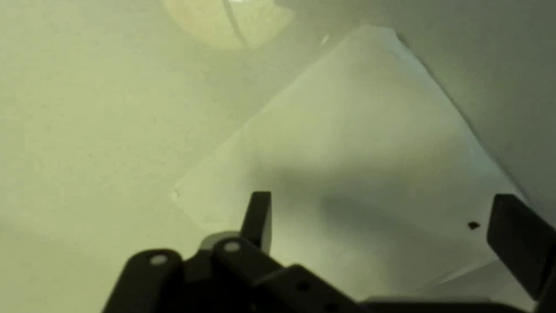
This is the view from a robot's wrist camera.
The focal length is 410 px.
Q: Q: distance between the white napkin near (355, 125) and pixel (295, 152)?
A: Roughly 2.9 cm.
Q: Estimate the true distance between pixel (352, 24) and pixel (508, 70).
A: Roughly 6.5 cm.
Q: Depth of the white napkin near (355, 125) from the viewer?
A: Roughly 17.2 cm.
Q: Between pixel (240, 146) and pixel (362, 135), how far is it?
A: Roughly 5.4 cm.
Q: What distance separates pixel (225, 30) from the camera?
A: Roughly 16.5 cm.
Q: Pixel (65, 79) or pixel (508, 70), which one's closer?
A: Pixel (508, 70).
